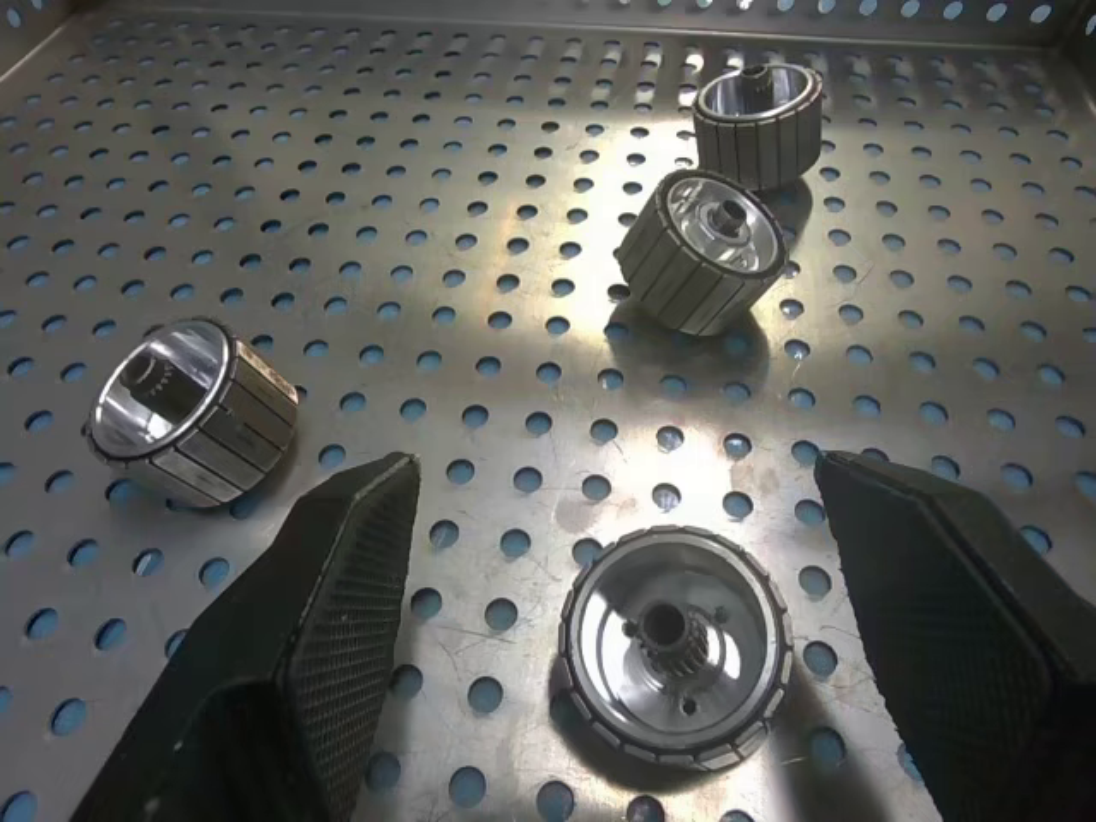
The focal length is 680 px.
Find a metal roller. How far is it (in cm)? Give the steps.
Position in the image: (759, 112)
Opposite edges: (694, 126), (821, 126)
Size in pixels = 821 - 694 = 127 px
Actual size ~ 3.6 cm
Depth = focal length * actual size / size in pixels = 680 * 3.6 / 127 = 19.3 cm
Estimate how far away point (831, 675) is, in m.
0.119
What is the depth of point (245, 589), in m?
0.068
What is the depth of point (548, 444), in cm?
15.6
